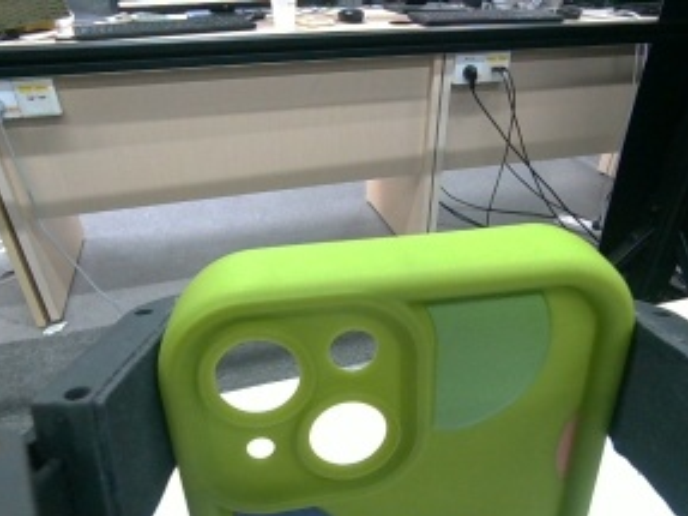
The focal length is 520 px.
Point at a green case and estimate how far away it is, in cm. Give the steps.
Location: (480, 315)
Edges: (164, 400), (612, 400)
Apparent size = 612 - 164 = 448 px
True size: about 7.0 cm
Distance = focal length * true size / apparent size = 520 * 7.0 / 448 = 8.1 cm
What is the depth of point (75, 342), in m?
1.539
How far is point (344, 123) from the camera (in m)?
1.499
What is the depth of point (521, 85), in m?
1.548
